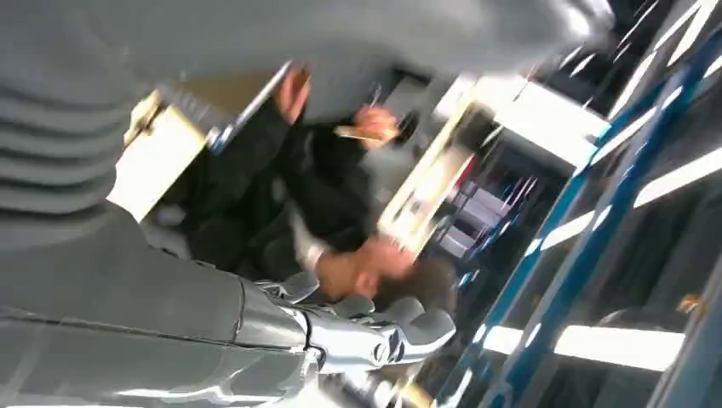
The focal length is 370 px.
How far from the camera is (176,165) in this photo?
0.647 meters

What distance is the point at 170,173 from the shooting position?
0.643 meters

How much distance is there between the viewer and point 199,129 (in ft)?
2.125

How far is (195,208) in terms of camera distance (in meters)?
0.758

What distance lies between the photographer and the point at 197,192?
756 millimetres

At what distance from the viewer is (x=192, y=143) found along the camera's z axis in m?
0.650
